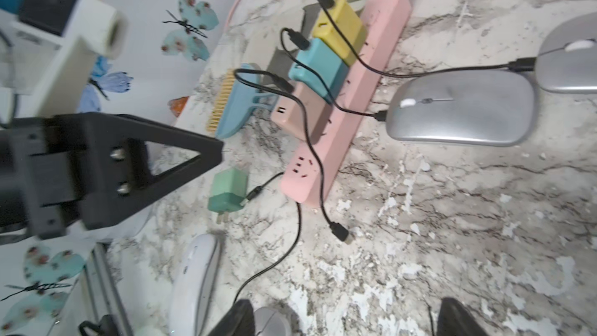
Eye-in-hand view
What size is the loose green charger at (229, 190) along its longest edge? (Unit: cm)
6.6 cm.
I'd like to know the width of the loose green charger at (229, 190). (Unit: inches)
1.8 in.
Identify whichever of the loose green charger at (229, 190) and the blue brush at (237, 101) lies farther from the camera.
The blue brush.
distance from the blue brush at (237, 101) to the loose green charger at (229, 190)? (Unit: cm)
15.8 cm.
